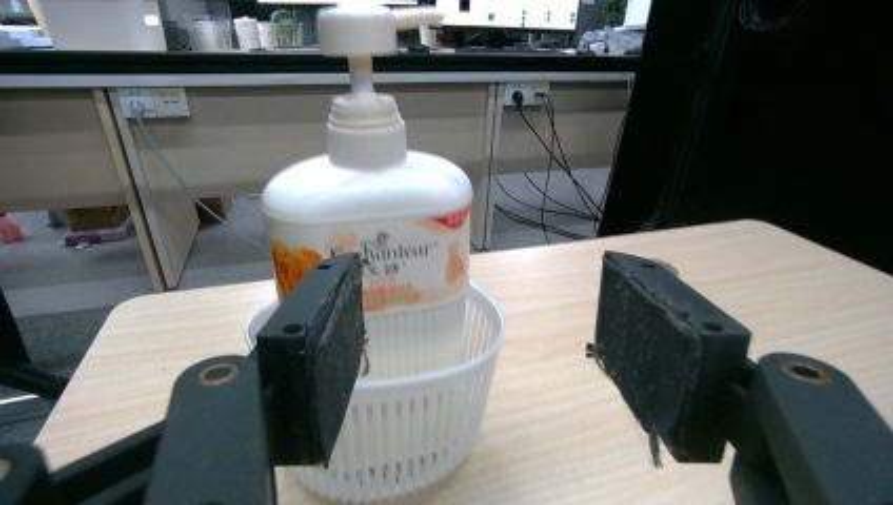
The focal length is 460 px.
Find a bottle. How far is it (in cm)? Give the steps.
Position in the image: (373, 198)
Edge pixels: (271, 183), (471, 190)
Span in the image = √((471 - 271)² + (190 - 183)²) = 200 px
Physical span ≈ 9.1 cm
Distance from the camera = focal length × physical span / span in the image = 460 × 9.1 / 200 = 20.9 cm
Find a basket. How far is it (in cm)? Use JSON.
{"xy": [413, 417], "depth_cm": 23.2}
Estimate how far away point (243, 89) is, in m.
1.34
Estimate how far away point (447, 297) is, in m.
0.23
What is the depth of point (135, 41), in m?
1.21
